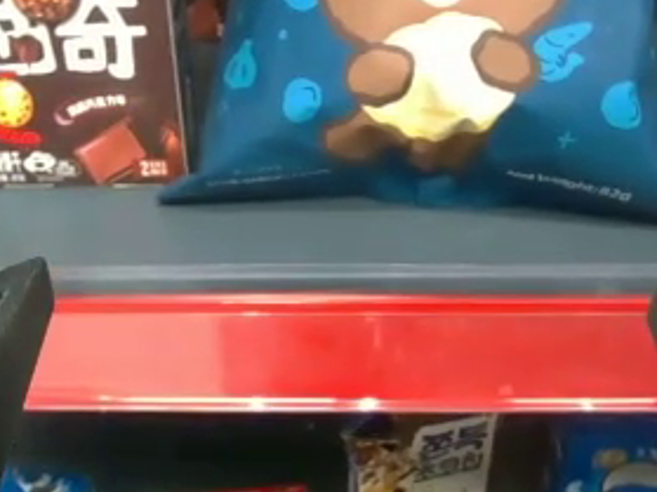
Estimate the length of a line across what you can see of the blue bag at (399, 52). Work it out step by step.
True size ≈ 15.5 cm
Opposite edges: (224, 45), (652, 63)
Size in pixels = √((652 - 224)² + (63 - 45)²) = 428 px
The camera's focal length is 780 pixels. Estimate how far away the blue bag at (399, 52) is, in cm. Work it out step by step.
Depth = focal length × true size / size in pixels = 780 × 15.5 / 428 = 28.2 cm
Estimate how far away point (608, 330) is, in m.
0.27
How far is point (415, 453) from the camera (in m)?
0.60
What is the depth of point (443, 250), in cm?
28.7
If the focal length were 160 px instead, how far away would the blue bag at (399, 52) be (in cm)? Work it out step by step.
Depth = focal length × true size / size in pixels = 160 × 15.5 / 428 = 5.8 cm
